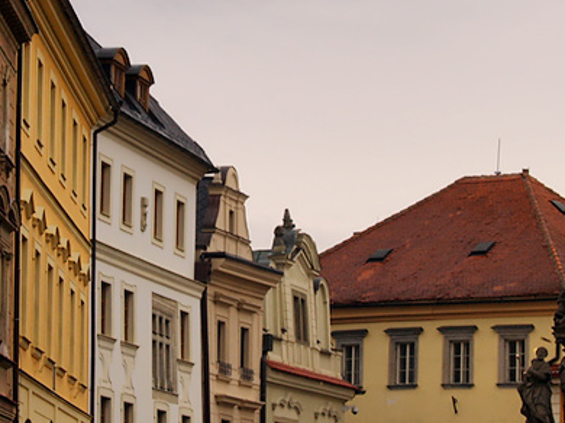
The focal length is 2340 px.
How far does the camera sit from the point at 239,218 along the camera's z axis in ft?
220

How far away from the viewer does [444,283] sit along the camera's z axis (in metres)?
76.6

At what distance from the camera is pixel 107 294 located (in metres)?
54.9

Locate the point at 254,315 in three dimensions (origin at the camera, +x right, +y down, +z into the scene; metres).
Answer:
(-0.80, 2.94, 66.68)

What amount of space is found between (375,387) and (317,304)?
497 cm

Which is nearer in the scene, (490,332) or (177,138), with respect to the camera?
(177,138)

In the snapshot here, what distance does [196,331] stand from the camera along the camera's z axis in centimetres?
6254

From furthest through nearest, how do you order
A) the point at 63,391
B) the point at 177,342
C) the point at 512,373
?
the point at 512,373, the point at 177,342, the point at 63,391

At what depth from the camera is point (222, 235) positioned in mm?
65494

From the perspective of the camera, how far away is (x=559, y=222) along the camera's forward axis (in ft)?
260

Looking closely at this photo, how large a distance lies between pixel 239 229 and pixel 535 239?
13.8 m

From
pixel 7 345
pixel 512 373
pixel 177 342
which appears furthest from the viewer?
pixel 512 373

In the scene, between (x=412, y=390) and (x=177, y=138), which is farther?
(x=412, y=390)

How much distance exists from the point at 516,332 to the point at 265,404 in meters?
11.3

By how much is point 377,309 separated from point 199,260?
1437 cm

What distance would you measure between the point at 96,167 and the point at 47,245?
875 centimetres

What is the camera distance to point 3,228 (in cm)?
3892

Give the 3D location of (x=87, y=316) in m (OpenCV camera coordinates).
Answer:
(-4.34, 2.34, 52.09)

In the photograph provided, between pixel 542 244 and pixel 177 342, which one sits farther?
pixel 542 244

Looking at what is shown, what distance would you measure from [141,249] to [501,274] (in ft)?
68.2

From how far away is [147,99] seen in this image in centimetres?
6201

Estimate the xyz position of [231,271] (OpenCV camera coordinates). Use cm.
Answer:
(-142, 166, 6476)

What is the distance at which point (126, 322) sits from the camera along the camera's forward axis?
5673 cm
